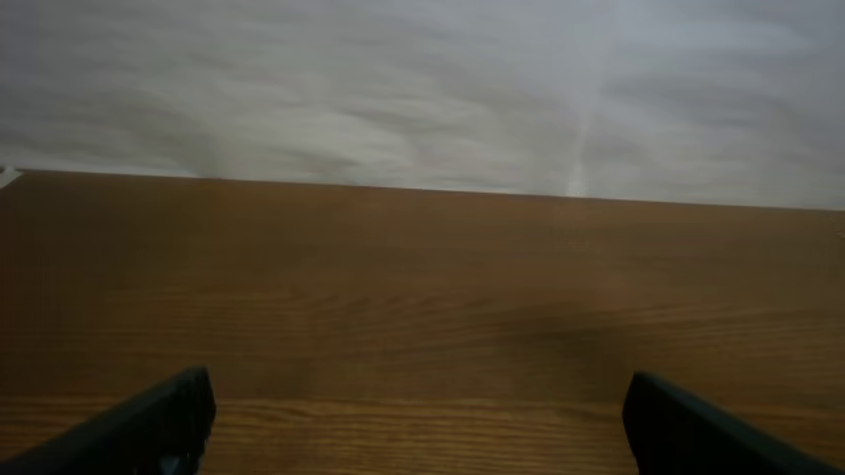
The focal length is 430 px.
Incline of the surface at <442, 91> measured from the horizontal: 89°
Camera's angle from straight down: 61°
